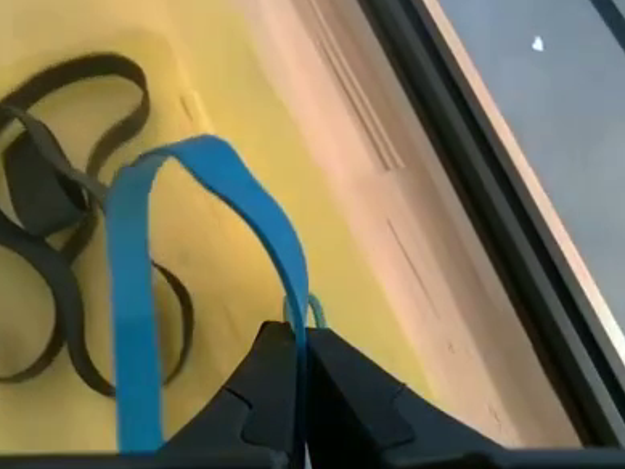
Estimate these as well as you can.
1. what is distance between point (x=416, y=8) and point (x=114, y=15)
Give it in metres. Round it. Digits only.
0.15
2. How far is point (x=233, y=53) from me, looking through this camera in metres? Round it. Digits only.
0.25
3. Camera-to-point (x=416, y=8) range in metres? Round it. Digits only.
0.26
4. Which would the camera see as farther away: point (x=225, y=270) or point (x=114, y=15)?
point (x=114, y=15)
